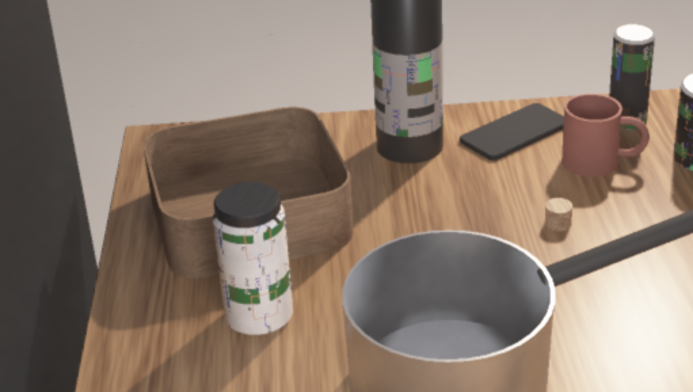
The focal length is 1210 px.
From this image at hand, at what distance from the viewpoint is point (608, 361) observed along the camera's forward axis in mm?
1218

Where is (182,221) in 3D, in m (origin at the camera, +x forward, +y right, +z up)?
(1.331, -0.177, -0.028)

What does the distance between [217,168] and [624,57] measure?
1.770ft

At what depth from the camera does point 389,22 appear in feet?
4.759

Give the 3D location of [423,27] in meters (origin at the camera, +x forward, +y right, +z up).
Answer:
(1.453, 0.093, 0.203)

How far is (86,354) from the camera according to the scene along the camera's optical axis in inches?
50.11

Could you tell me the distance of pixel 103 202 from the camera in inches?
110.05

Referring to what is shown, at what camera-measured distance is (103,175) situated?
2.894 meters

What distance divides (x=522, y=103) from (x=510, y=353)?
26.17 inches

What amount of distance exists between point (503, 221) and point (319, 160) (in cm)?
25.8

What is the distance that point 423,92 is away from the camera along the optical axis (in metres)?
1.501

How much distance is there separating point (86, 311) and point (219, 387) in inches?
21.05

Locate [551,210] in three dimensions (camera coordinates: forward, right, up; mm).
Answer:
(1402, 238, -18)

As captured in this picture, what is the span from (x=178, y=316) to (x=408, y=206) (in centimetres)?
31.9

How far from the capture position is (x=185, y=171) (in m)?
1.536

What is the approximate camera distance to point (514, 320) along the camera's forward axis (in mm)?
1239

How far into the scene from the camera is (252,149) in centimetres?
154.6
